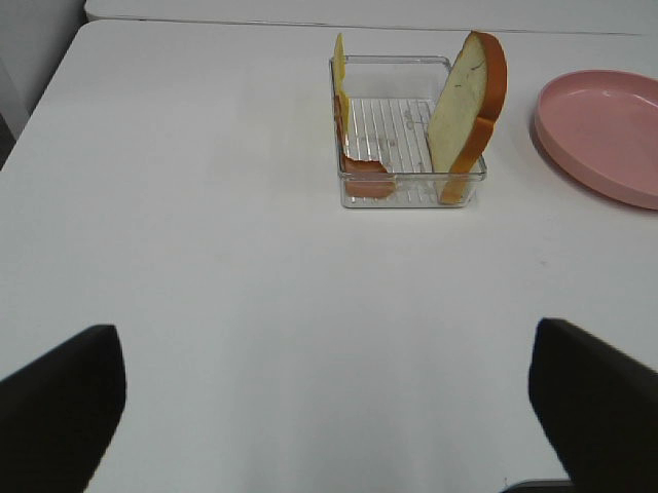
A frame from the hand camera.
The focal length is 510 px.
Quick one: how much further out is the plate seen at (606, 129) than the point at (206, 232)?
about 11.9 centimeters
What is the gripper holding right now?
Nothing
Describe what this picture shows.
A white tabletop with a wire basket holding a slice of bread and other food-like pieces, a pink round dish at the right, and two dark gripper fingers at the lower edges.
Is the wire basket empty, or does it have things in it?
It has things in it.
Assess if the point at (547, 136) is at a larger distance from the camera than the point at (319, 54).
no
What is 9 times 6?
54
